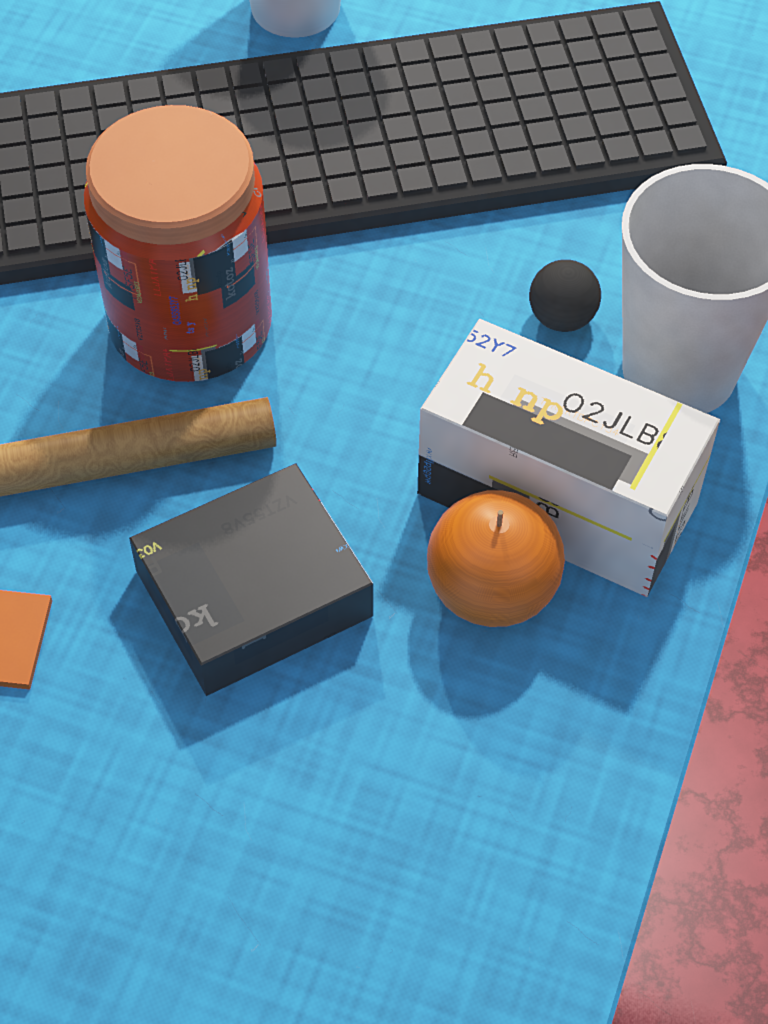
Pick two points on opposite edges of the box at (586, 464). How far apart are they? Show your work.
Physical span ≈ 13.6 cm
Opposite edges: (430, 394), (691, 511)
Apparent span = √((691 - 430)² + (511 - 394)²) = 286 px
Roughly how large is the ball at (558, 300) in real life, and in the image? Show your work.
Physical span ≈ 3.6 cm
Opposite edges: (539, 320), (590, 269)
Apparent span = √((590 - 539)² + (320 - 269)²) = 72 px
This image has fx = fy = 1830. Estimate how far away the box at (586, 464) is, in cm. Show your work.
Depth = focal length · physical span / apparent span = 1830 · 13.6 / 286 = 87.0 cm
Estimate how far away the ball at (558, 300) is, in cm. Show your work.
Depth = focal length · physical span / apparent span = 1830 · 3.6 / 72 = 91.5 cm
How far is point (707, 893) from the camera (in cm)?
166.6
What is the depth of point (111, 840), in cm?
78.9
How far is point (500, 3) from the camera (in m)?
1.075
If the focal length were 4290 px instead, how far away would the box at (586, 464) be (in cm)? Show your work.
Depth = focal length · physical span / apparent span = 4290 · 13.6 / 286 = 204.0 cm
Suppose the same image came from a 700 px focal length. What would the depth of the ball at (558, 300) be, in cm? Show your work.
Depth = focal length · physical span / apparent span = 700 · 3.6 / 72 = 35.0 cm
